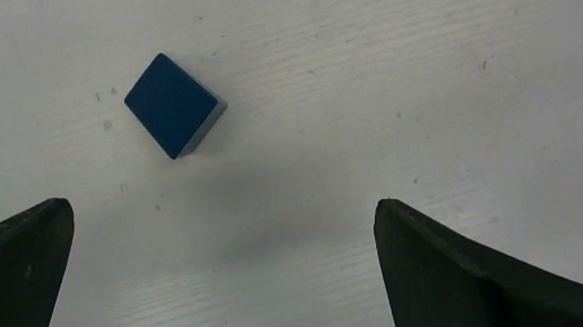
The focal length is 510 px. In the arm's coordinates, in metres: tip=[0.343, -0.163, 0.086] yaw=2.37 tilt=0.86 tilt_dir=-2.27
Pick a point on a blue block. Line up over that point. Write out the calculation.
Blue block: pixel (169, 102)
Going straight down, the gripper lands at: (241, 207)
Error right in the image ≈ -0.028 m
Error up in the image ≈ 0.046 m
Image right, in the arm's axes = (cos(yaw), sin(yaw)) = (cos(2.37), sin(2.37)) = (-0.717, 0.697)
Image up, in the arm's axes = (-sin(yaw), cos(yaw)) = (-0.697, -0.717)
Move = error right × image right + error up × image up = -0.028 × (-0.717, 0.697) + 0.046 × (-0.697, -0.717) = (-0.012, -0.052) m
Target = tip + move = (0.343, -0.163) + (-0.012, -0.052) = (0.331, -0.215) m
Length of the move = √((-0.012)² + (-0.052)²) = 0.053 m
Lined up already (within 0.02 m)? 0.053 ≥ 0.02, so no
